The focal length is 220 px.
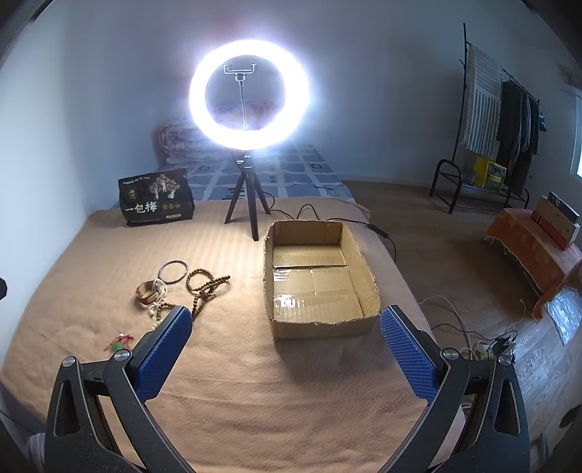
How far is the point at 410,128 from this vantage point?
5.115ft

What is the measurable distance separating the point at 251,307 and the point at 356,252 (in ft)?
0.73

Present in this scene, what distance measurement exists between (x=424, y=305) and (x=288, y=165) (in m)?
0.91

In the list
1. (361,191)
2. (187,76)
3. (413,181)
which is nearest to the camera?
(187,76)

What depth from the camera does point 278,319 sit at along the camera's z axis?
34.8 cm

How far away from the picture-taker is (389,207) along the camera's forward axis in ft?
4.75

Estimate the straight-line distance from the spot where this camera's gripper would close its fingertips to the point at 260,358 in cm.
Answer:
22.1

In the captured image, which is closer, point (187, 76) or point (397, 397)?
point (397, 397)

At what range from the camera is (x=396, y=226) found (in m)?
1.25

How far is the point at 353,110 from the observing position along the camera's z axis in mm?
1507

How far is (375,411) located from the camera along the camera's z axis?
0.725ft

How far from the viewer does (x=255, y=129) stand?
44.8cm

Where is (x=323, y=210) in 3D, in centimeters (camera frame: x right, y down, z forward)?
(11.3, -9.4, 67.1)

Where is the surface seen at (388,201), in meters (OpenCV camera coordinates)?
(0.759, -0.299, 1.529)

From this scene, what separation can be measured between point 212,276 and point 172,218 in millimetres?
294

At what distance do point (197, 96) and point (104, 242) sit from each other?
19.36 inches

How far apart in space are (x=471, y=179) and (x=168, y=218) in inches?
84.07

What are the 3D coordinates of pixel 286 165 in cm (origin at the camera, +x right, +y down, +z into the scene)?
(-0.2, -38.8, 109.8)

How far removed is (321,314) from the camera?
358 mm

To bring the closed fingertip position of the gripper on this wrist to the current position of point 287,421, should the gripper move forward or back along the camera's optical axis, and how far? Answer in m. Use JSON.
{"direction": "forward", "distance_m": 0.089}

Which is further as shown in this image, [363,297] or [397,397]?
[363,297]

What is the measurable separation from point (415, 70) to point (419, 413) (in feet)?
7.07

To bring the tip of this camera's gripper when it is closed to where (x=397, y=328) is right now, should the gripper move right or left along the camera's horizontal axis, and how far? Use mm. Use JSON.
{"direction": "right", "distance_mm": 49}

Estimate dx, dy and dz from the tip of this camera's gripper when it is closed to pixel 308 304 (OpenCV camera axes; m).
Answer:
(0.037, 0.072, 0.247)

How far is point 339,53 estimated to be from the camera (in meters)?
1.21

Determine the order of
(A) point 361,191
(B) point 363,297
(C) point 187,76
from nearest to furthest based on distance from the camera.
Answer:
1. (B) point 363,297
2. (C) point 187,76
3. (A) point 361,191
